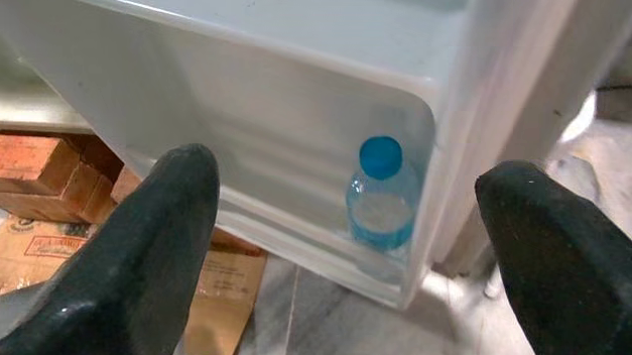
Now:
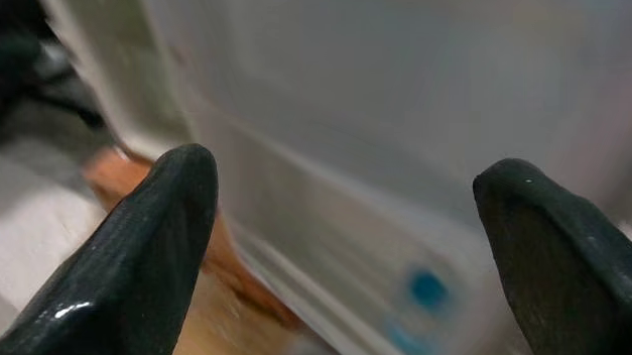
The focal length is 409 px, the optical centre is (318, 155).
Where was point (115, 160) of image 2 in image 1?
out of view
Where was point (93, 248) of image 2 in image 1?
on the gripper
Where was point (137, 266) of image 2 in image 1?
on the gripper
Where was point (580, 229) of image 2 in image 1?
on the gripper
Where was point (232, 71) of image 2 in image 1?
out of view
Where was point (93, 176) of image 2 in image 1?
out of view
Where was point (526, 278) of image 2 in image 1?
on the gripper
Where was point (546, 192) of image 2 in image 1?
on the gripper
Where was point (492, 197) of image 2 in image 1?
on the gripper
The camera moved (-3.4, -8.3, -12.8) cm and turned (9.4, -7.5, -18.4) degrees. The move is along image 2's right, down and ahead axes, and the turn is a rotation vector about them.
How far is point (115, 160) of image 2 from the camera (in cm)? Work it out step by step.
In image 1: out of view, so can't triangulate
Depth by eye ≈ 94.2 cm
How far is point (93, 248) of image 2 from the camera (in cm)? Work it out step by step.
In image 1: it moves with the camera, so can't triangulate
Depth by eye ≈ 6.4 cm
